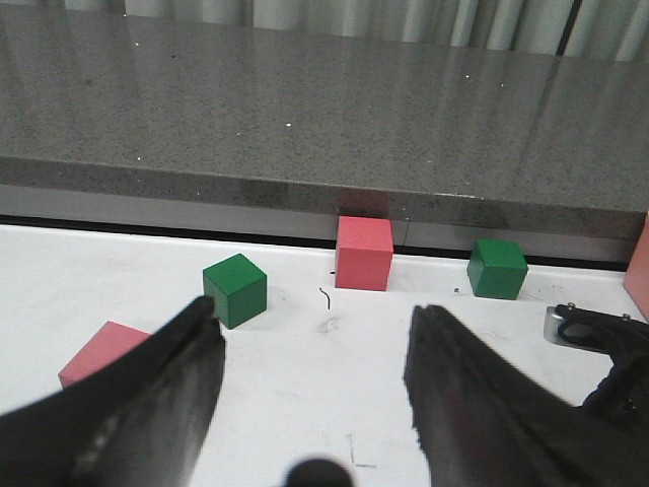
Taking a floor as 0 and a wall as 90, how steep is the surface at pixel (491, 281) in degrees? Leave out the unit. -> 89
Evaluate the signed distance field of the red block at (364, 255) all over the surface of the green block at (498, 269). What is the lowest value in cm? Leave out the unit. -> 9.7
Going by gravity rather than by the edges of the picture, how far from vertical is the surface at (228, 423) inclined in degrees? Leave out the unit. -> 90
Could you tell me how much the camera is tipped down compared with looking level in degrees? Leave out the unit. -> 37
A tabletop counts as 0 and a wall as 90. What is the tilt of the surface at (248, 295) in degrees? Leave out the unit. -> 89
